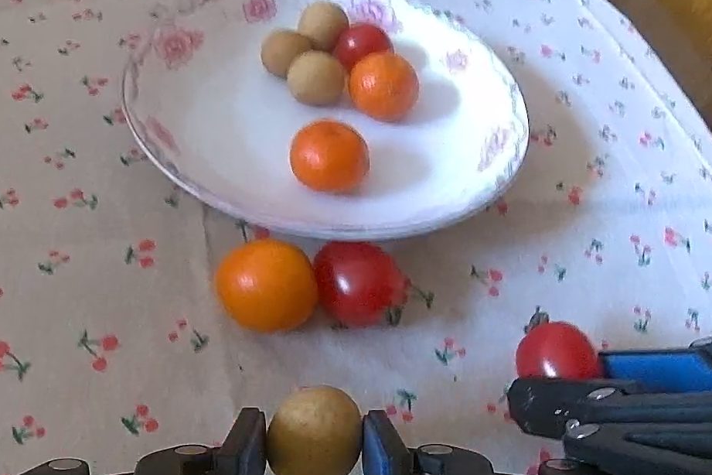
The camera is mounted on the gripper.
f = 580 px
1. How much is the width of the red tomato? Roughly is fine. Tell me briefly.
The breadth of the red tomato is about 0.03 m.
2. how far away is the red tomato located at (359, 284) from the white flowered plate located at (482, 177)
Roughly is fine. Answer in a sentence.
A straight line from the white flowered plate to the red tomato would be 0.08 m long.
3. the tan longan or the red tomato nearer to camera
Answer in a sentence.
Depth-wise, of the tan longan and the red tomato, the nearer is the tan longan.
